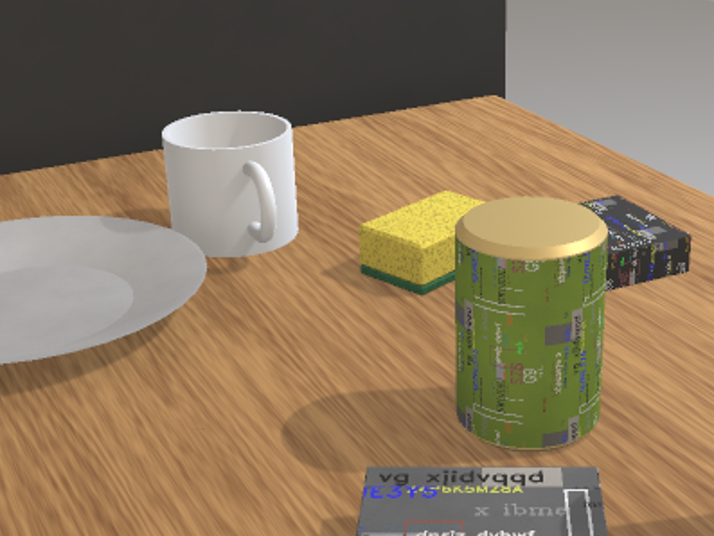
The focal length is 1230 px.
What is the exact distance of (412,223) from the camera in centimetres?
79.4

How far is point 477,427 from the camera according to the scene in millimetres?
609

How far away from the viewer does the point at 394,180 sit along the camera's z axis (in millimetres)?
970

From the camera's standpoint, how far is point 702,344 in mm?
698

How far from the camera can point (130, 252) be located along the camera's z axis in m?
0.828
